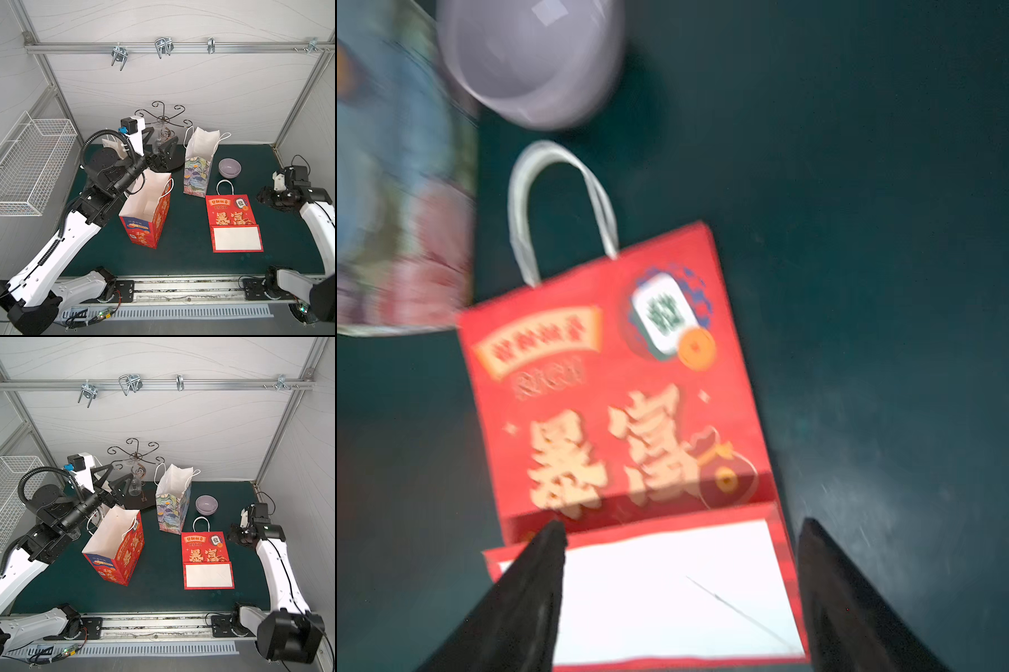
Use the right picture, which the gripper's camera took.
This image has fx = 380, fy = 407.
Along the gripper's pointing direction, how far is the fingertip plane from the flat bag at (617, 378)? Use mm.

About 161 mm, forward only.

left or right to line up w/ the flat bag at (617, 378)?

Left.

